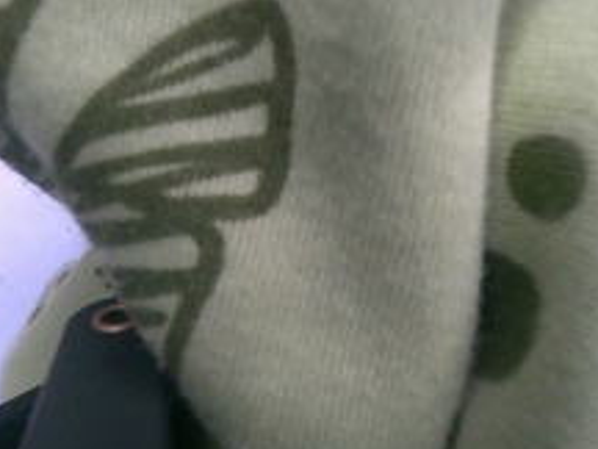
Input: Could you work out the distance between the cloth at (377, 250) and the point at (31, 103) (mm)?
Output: Somewhere around 38 millimeters.
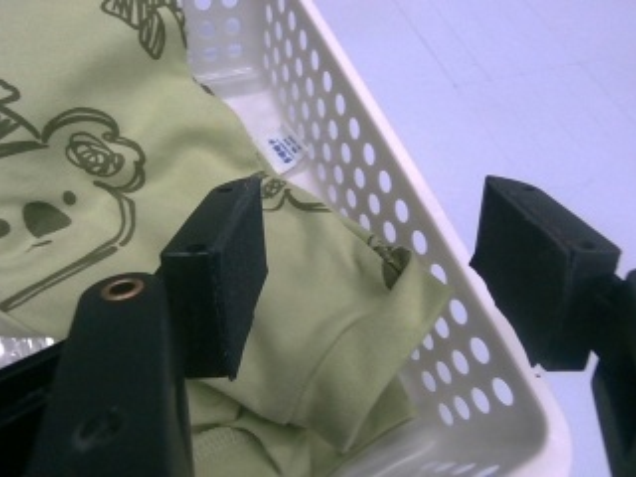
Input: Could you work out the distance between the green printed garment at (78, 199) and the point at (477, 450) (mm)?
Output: Somewhere around 168 millimeters.
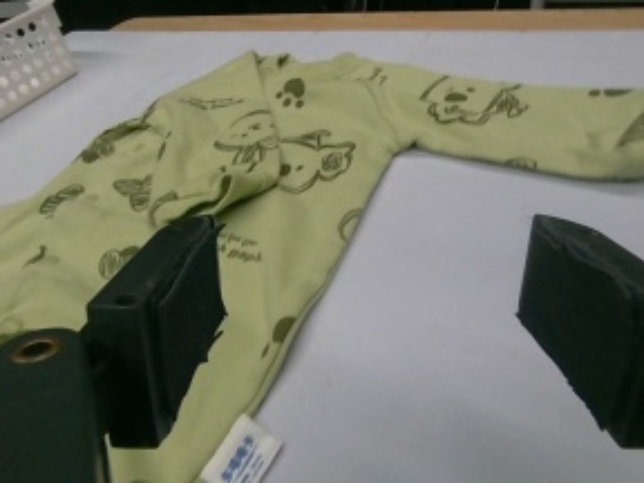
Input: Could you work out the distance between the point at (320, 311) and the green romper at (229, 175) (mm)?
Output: Somewhere around 97 millimeters.
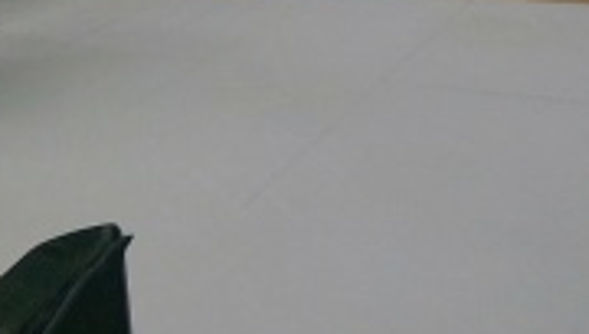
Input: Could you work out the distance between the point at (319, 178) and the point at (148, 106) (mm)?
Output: Somewhere around 131 millimeters.
